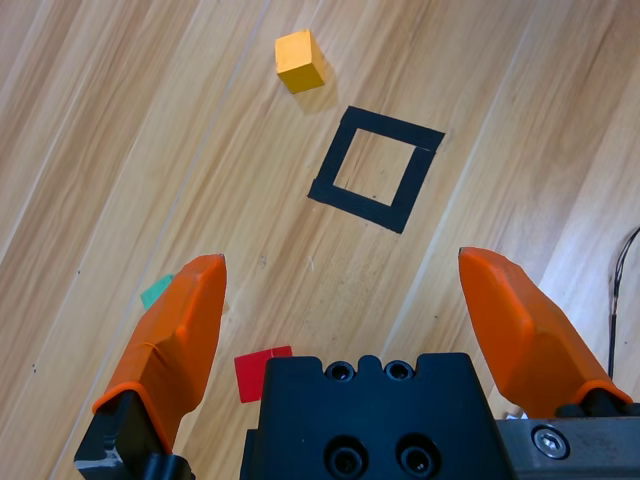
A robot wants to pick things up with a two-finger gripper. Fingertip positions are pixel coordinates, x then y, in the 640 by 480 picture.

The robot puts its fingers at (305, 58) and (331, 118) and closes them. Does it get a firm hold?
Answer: No

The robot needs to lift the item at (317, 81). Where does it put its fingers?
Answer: [[272, 79], [339, 52]]

